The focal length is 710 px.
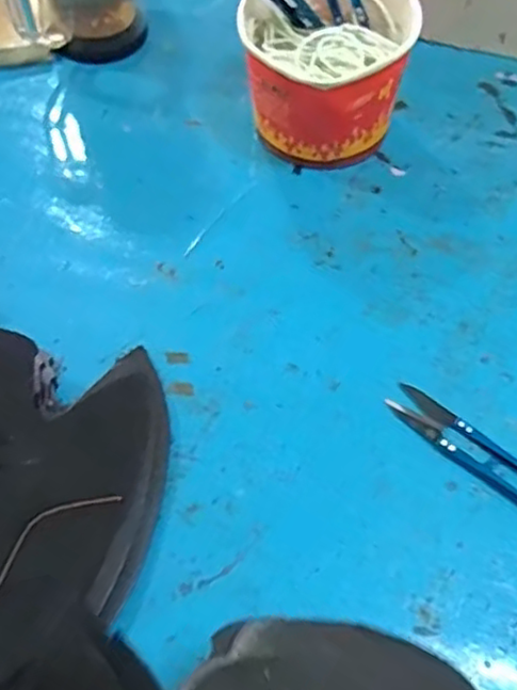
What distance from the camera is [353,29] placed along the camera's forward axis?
478mm

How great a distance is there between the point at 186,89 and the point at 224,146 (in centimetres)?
6.9

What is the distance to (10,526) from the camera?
34.1 cm

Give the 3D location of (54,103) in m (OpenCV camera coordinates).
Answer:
(-0.152, -0.180, 0.542)

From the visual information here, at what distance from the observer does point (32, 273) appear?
451 millimetres

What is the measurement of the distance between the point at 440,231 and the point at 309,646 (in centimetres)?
31.0

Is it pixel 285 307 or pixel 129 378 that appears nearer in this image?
pixel 129 378

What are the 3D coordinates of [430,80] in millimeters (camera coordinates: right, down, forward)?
(133, -204, 548)

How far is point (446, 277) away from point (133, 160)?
0.759 feet

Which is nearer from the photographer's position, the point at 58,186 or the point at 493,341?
the point at 493,341

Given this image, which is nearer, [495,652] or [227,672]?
[227,672]

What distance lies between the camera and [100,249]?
46.7cm

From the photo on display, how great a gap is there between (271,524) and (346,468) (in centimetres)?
5.0

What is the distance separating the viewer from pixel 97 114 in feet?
1.746

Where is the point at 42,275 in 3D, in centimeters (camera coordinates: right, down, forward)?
(-13.6, -4.3, 45.1)

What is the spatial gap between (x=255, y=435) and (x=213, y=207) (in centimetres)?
17.4

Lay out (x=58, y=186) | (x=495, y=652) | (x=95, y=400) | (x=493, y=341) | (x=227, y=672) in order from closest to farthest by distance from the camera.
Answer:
1. (x=227, y=672)
2. (x=495, y=652)
3. (x=95, y=400)
4. (x=493, y=341)
5. (x=58, y=186)

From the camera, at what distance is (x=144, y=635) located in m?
0.333

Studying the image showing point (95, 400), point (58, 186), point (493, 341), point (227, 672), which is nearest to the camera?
point (227, 672)

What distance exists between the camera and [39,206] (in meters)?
0.485

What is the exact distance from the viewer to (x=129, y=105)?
53.6 centimetres

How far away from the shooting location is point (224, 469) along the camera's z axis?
1.238 feet

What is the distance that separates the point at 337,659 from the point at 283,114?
0.346 meters
